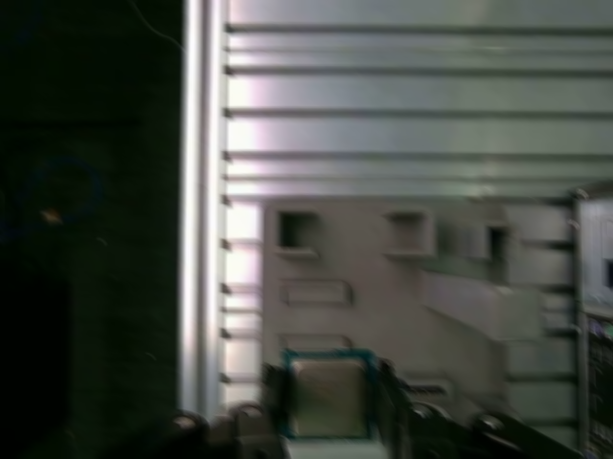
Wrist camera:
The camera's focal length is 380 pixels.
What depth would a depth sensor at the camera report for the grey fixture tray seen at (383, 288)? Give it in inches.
It's roughly 13.1in from the lens.

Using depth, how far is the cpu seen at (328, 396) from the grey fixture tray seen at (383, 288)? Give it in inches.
Straight line: 7.6in.

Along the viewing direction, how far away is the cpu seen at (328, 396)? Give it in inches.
It's about 5.9in away.

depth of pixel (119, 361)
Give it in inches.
46.3in, roughly.

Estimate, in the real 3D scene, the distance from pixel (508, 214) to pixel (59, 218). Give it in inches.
It comes to 50.9in.

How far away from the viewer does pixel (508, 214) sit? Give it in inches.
13.5in.

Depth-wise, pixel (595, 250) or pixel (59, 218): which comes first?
I'd say pixel (595, 250).

